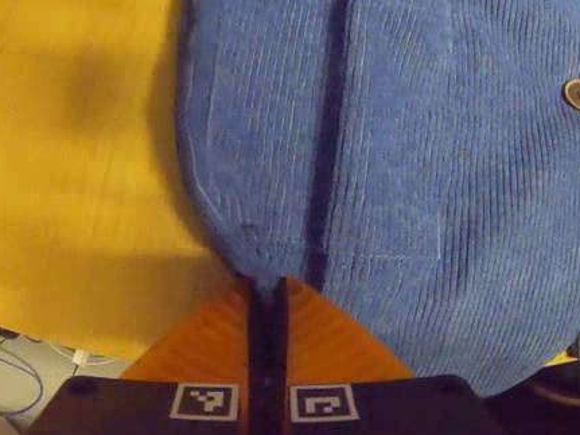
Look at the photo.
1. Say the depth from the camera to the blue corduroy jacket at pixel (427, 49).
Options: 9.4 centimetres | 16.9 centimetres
16.9 centimetres
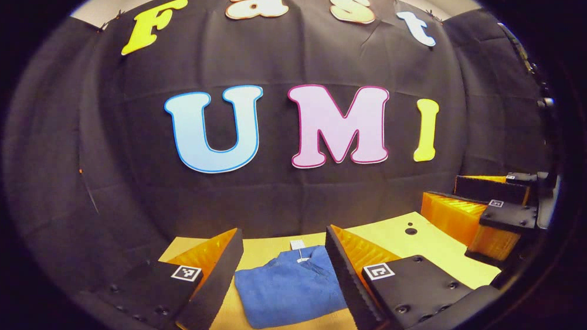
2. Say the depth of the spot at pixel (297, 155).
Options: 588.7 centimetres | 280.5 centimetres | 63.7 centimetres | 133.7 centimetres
63.7 centimetres
